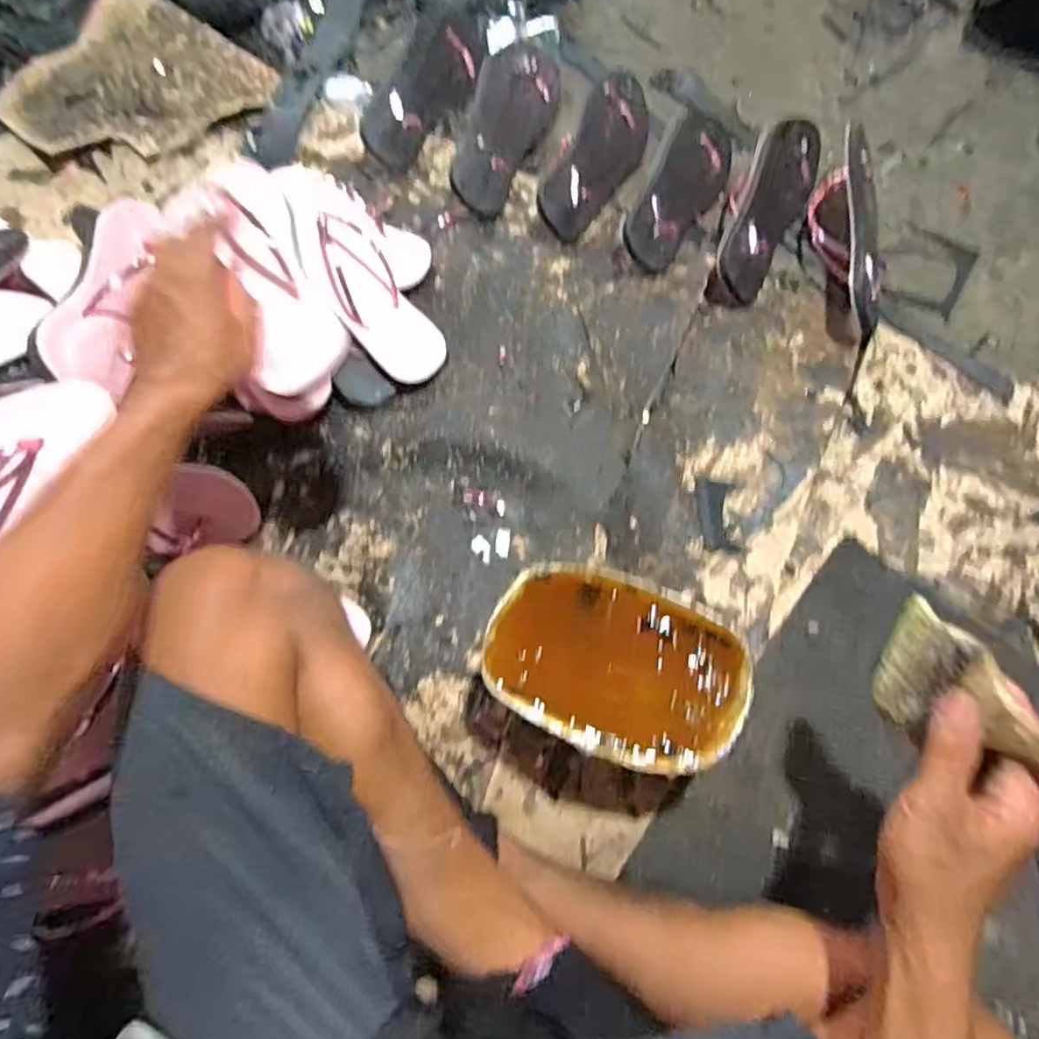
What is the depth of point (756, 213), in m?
0.689
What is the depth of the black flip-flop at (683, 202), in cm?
72.4
